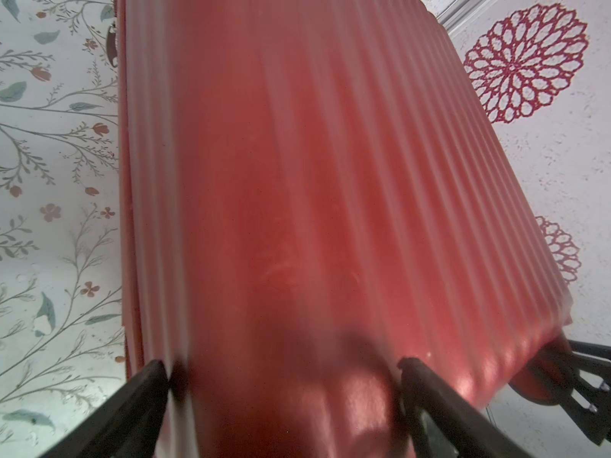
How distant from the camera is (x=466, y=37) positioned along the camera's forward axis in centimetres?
61.6

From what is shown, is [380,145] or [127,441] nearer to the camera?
[127,441]

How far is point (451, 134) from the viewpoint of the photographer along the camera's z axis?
0.650ft

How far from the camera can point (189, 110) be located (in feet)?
0.308

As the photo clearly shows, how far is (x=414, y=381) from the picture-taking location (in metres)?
0.081

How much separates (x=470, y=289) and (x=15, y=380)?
0.334 metres

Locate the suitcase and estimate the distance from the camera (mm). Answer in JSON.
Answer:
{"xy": [299, 199], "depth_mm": 97}

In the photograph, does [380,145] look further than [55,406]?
No

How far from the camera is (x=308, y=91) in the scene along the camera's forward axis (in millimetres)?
114

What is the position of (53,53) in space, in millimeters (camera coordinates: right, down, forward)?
(-285, -187, 271)

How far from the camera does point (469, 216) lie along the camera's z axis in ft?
0.568

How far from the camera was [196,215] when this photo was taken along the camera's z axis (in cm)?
8.7

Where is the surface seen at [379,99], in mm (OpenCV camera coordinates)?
(41, -69, 147)

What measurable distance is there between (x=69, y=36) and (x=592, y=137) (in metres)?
0.823

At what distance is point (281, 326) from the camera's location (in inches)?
3.25

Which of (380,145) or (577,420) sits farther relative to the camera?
(577,420)

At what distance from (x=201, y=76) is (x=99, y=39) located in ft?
1.142

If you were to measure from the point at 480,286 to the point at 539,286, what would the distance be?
111 millimetres
